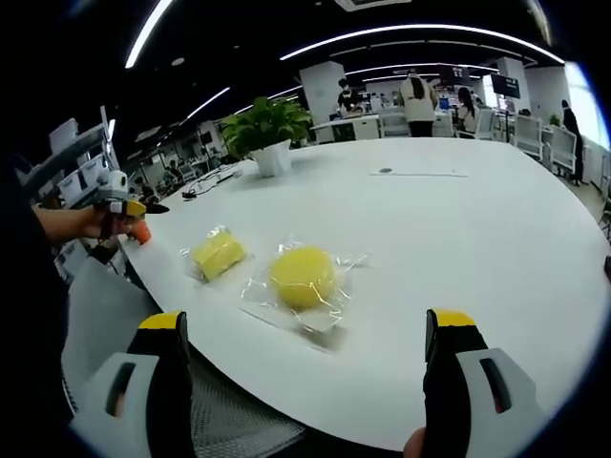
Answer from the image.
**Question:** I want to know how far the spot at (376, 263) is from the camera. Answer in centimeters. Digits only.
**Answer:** 26

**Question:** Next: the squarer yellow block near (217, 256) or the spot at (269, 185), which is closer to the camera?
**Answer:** squarer yellow block near (217, 256)

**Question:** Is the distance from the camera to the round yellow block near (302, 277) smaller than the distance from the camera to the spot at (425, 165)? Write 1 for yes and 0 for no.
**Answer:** 1

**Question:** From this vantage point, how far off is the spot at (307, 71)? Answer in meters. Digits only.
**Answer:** 4.31

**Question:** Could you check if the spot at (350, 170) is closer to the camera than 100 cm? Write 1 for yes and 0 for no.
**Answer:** 1

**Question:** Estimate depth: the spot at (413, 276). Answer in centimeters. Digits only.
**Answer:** 22

